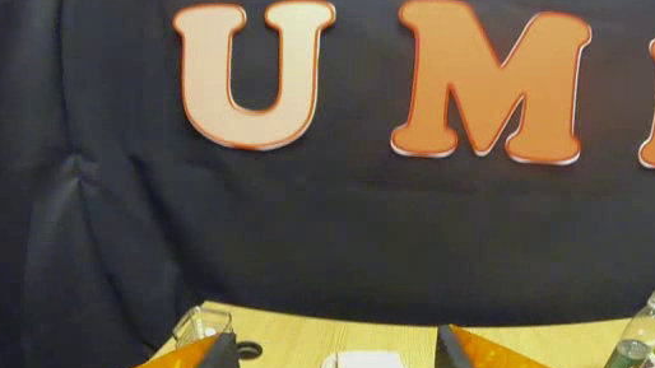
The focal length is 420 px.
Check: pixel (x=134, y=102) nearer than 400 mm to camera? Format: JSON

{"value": false}

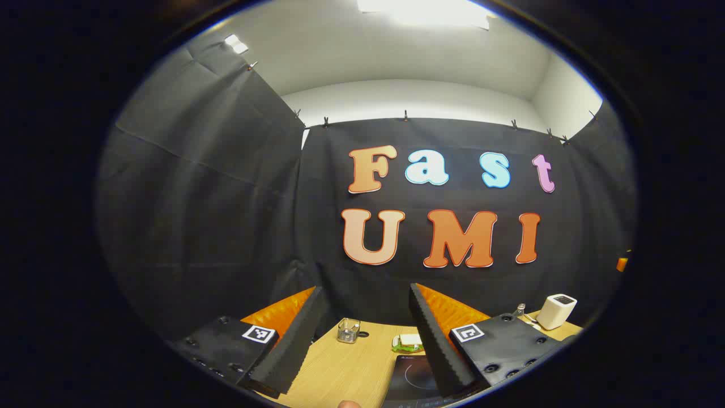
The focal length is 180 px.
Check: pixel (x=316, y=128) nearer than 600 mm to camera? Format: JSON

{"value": false}

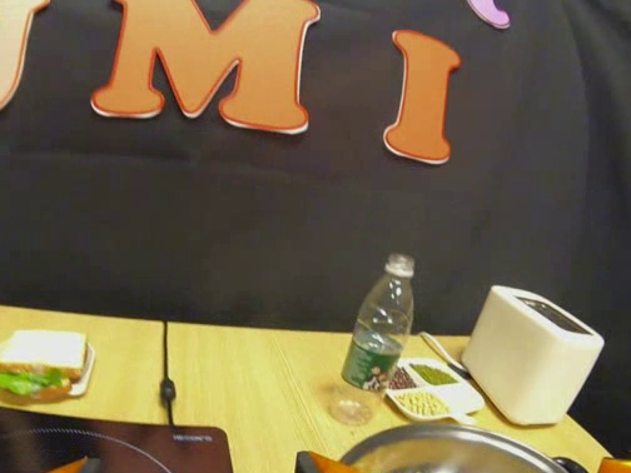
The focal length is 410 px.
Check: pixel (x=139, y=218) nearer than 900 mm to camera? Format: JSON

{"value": true}

